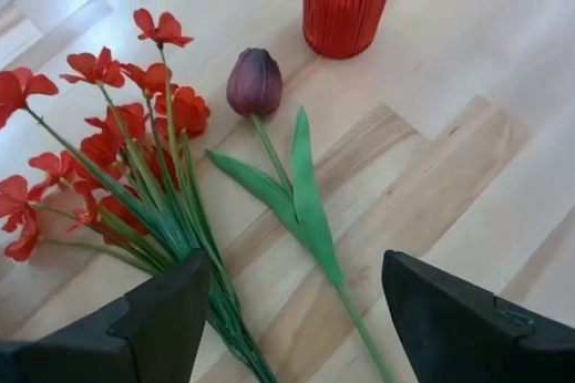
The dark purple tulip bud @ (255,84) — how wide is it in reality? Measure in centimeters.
The width across the dark purple tulip bud @ (255,84) works out to 3.3 centimeters.
